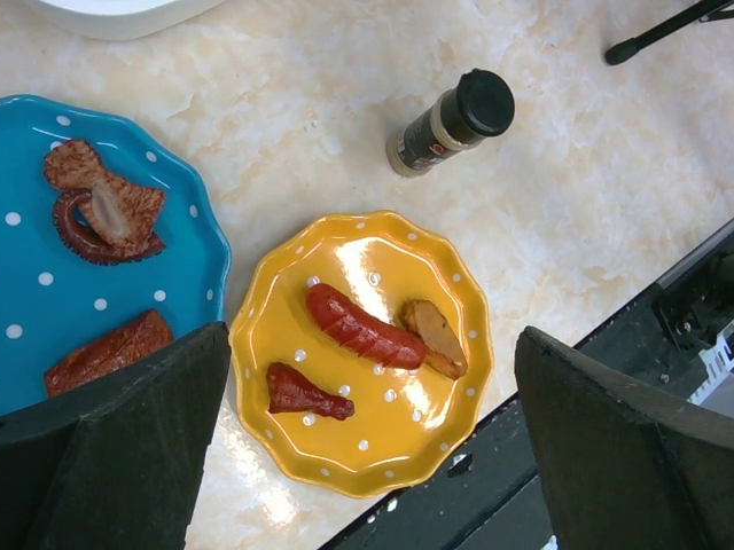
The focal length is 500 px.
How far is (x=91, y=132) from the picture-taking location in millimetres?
293

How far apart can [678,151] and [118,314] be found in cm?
54.2

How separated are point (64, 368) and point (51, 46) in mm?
197

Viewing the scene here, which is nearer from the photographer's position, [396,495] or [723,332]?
[396,495]

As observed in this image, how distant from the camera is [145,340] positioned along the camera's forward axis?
28.5 centimetres

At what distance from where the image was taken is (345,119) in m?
0.373

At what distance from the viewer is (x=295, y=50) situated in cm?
36.2

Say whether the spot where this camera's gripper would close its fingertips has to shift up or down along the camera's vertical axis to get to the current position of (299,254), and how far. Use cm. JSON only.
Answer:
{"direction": "up", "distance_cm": 3.3}

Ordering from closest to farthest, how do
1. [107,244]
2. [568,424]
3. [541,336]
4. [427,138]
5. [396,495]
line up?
[568,424] < [541,336] < [107,244] < [427,138] < [396,495]

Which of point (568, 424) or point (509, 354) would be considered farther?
point (509, 354)

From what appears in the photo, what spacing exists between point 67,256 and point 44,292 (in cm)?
2.4

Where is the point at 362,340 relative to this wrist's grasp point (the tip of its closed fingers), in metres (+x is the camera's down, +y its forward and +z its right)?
(0.024, 0.179, -0.003)

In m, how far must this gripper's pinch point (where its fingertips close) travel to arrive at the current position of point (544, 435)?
0.055

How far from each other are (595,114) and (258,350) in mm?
383

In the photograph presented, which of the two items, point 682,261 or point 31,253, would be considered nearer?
point 31,253

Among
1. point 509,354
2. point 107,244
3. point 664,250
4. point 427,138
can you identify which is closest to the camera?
point 107,244

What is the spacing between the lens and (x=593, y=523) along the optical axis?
0.097 metres

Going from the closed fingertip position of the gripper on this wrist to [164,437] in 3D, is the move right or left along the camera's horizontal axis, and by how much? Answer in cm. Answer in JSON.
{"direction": "left", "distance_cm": 4.3}

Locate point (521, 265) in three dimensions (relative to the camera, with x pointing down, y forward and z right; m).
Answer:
(-0.008, 0.425, 0.132)

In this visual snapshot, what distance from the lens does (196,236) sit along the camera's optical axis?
31.5 centimetres

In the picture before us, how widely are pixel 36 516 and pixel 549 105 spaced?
477 millimetres

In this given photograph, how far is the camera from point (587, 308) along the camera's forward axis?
45.0 centimetres

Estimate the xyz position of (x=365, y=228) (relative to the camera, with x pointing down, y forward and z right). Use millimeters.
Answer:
(-33, 356, -1)

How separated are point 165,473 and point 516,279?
36.2 centimetres

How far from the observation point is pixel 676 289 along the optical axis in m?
0.482

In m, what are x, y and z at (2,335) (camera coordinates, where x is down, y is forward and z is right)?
(0.034, 0.274, -0.204)

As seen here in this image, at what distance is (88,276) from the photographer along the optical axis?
0.292 m
